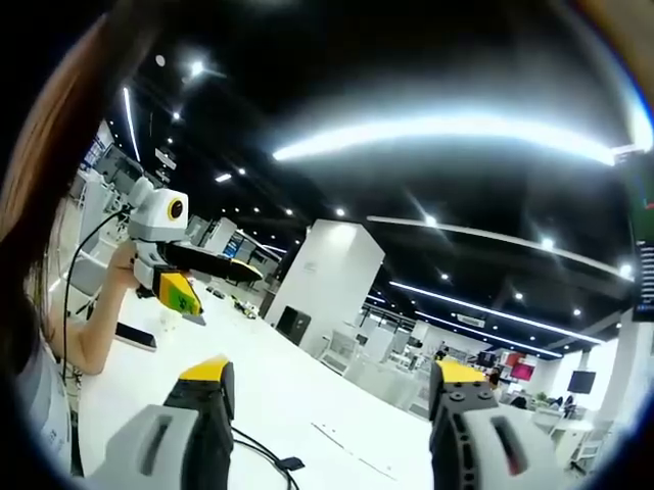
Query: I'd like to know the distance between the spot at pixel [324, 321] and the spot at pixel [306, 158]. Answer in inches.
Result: 97 in
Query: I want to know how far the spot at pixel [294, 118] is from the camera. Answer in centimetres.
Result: 230 cm
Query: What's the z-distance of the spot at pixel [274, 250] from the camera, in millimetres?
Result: 5655 mm
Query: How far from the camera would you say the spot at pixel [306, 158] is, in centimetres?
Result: 294 cm
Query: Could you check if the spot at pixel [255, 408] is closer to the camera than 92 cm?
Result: Yes
